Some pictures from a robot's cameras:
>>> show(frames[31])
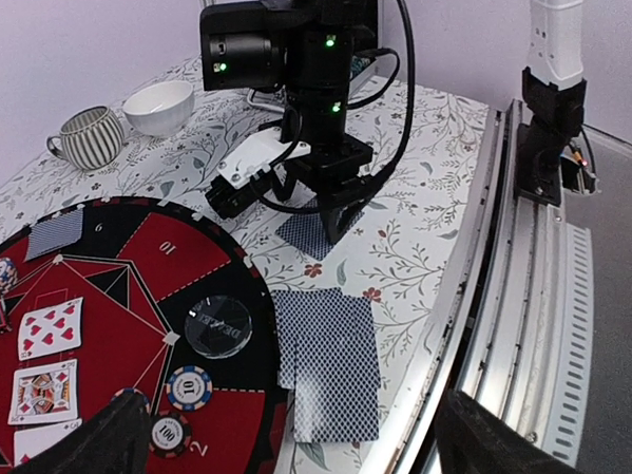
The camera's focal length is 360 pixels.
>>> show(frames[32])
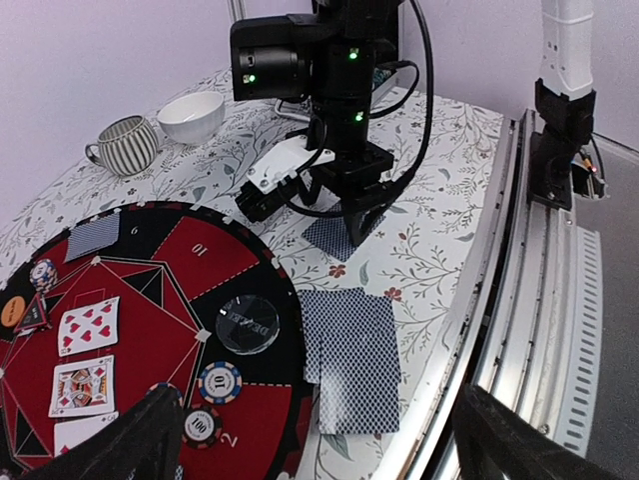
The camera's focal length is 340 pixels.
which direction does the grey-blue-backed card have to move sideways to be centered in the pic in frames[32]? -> right
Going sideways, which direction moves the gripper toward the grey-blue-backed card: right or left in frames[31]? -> left
